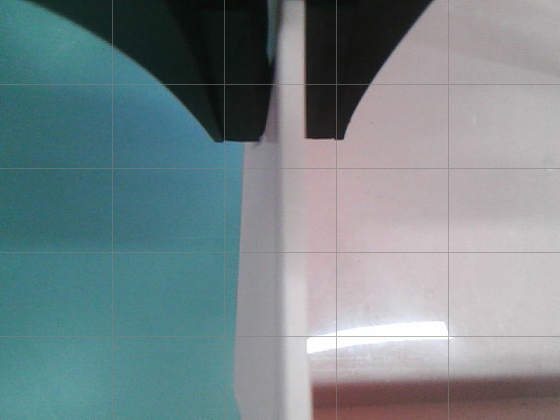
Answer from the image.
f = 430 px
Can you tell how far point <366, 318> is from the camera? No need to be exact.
The depth is 7 inches.
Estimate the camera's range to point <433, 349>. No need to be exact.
About 8 inches.
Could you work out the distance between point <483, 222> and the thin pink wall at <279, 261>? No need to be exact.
Roughly 6 inches.
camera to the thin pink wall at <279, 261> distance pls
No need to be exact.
It's about 4 inches away.
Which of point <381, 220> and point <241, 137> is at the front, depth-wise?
Closer: point <241, 137>
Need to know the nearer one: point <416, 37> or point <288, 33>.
Point <288, 33>.
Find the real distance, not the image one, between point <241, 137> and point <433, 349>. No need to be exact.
~6 inches
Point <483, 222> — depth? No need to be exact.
Roughly 8 inches from the viewpoint.
